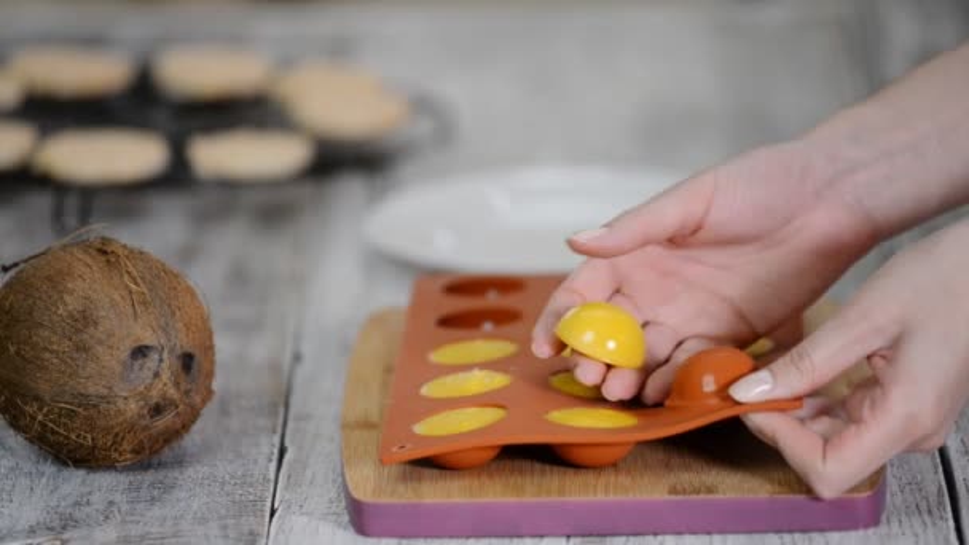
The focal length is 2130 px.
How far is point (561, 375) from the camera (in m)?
0.945
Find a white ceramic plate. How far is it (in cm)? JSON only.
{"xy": [506, 215], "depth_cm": 126.8}
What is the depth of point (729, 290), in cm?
99.7
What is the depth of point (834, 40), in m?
1.534
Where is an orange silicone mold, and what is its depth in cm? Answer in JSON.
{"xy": [520, 389], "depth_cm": 92.6}
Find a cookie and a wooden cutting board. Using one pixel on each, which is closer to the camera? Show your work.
Cookie: at (340, 102), depth ≈ 134.4 cm
Wooden cutting board: at (576, 496), depth ≈ 87.3 cm
Compare the depths: 87.3 < 134.4
Closer to the camera: wooden cutting board
